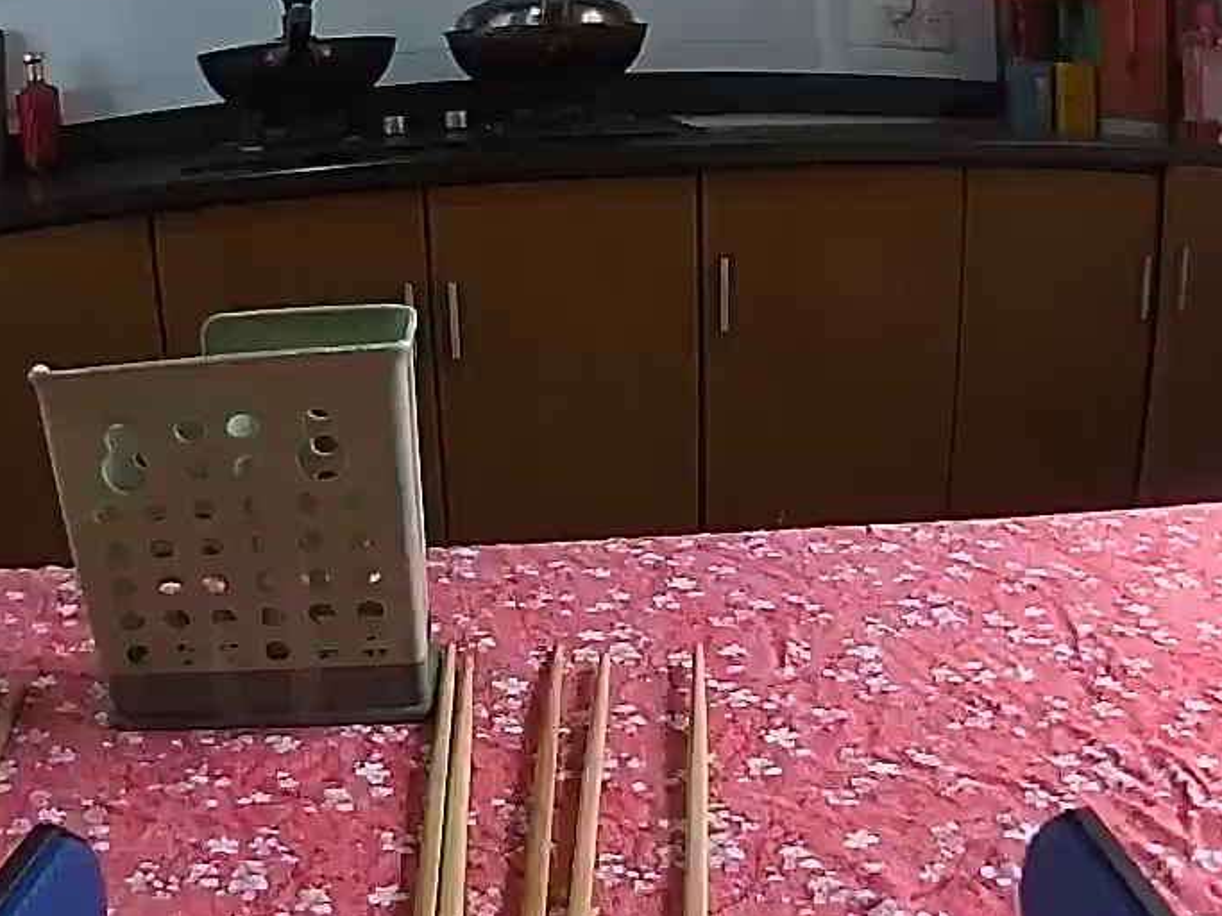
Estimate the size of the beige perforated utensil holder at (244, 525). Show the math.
Actual size ≈ 15.5 cm
Edges: (221, 316), (244, 725)
Size in pixels = √((244 − 221)² + (725 − 316)²) = 410 px
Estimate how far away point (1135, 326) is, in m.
1.642
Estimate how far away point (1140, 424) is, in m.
1.713
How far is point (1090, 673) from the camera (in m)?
0.413
